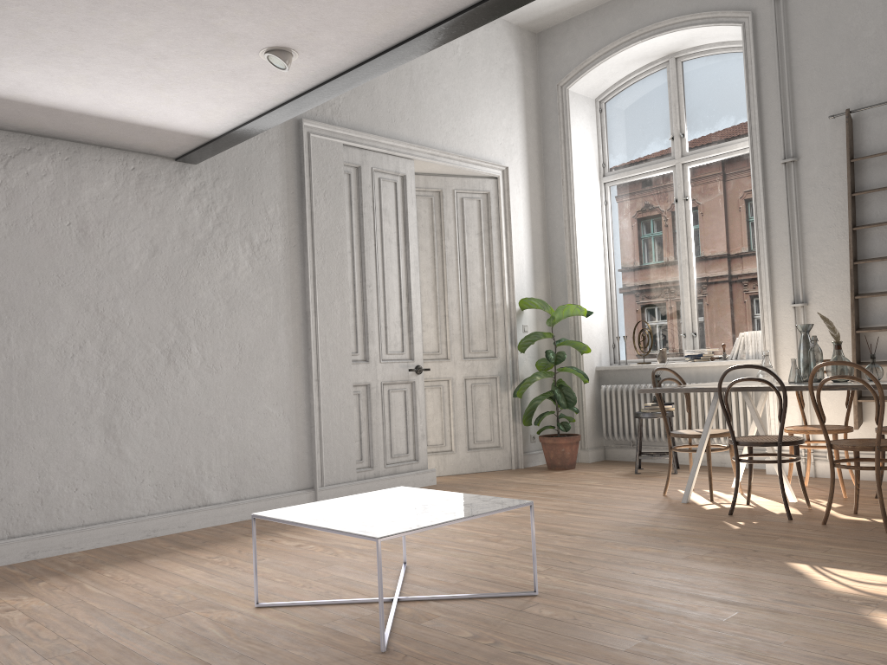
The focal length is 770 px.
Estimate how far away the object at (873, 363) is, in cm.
472.8
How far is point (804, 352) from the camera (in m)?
5.070
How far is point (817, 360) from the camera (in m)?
4.935
